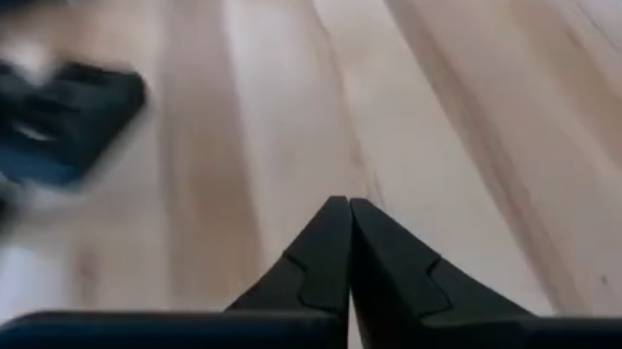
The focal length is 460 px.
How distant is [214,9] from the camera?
0.280 metres

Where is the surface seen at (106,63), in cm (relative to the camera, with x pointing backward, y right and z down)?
(-28.1, -12.9, -7.0)

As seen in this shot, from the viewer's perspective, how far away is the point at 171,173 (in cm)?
21.5

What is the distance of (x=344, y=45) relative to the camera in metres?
0.229

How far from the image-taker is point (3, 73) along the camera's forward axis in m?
0.179

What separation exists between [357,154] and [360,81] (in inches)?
1.64

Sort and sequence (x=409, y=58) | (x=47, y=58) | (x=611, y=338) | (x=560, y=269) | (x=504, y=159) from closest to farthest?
(x=611, y=338) < (x=560, y=269) < (x=504, y=159) < (x=409, y=58) < (x=47, y=58)

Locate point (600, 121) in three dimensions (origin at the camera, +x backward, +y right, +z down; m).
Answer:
(-0.169, 0.108, -0.020)

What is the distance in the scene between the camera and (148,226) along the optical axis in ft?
0.663

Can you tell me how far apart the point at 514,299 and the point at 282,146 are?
0.111 meters

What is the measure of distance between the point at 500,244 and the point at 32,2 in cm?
38.8

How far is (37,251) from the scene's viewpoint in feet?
0.699

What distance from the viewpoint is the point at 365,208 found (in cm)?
9.9

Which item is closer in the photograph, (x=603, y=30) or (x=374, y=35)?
(x=603, y=30)

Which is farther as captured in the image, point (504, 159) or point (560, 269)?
point (504, 159)

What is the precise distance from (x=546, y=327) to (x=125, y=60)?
28.6 cm

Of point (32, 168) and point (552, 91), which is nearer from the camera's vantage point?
point (32, 168)

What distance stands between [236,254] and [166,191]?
52 mm

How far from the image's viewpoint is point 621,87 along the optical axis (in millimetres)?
174

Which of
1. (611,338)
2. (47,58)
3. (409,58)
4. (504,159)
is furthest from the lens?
(47,58)

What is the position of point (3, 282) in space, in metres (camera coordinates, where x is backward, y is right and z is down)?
(-0.208, -0.141, 0.049)

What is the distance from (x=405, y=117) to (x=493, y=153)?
4.0 cm

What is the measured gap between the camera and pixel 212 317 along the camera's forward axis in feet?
0.124
